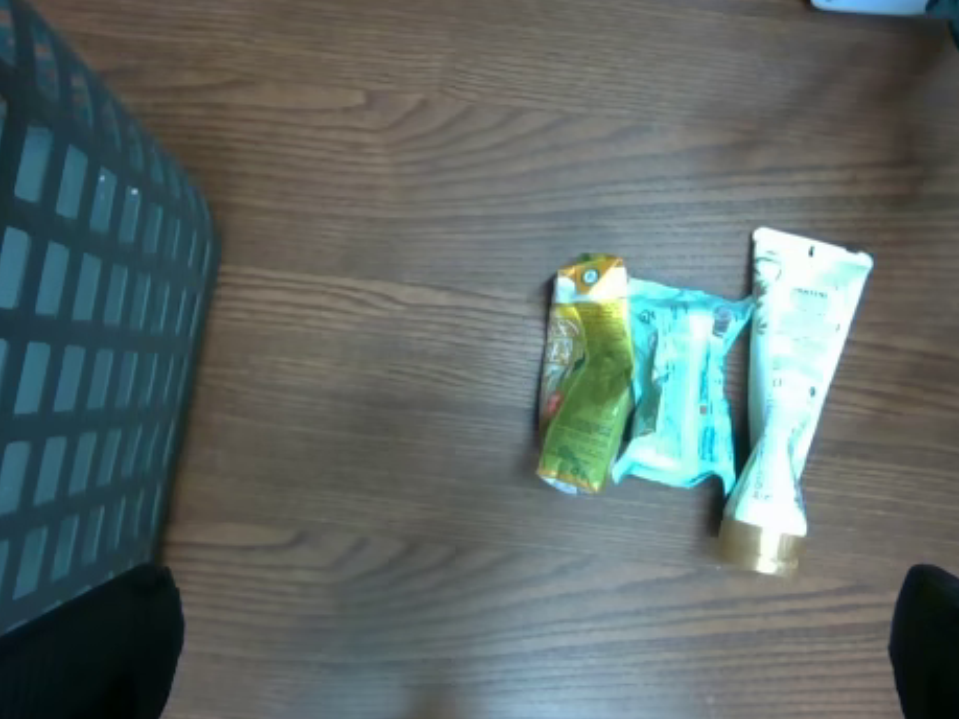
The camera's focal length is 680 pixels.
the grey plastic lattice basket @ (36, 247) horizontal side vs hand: left
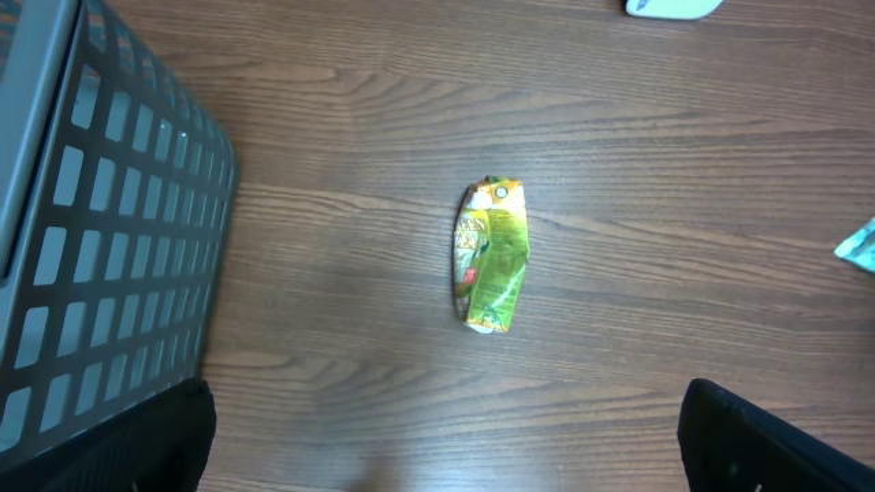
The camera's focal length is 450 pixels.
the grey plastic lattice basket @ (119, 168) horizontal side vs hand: left
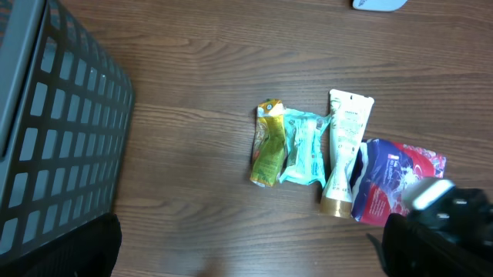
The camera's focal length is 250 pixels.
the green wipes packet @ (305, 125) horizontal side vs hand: right
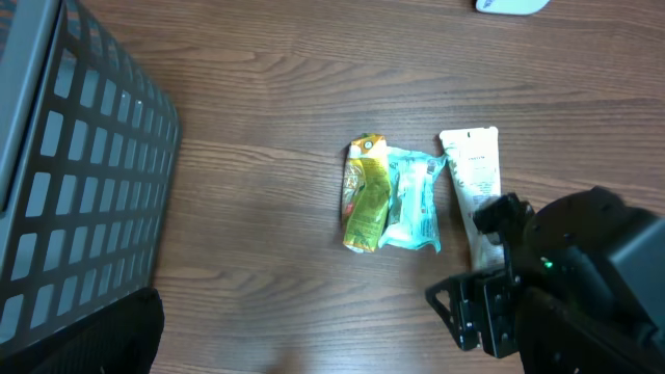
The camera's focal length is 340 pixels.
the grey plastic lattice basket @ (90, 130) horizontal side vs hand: left
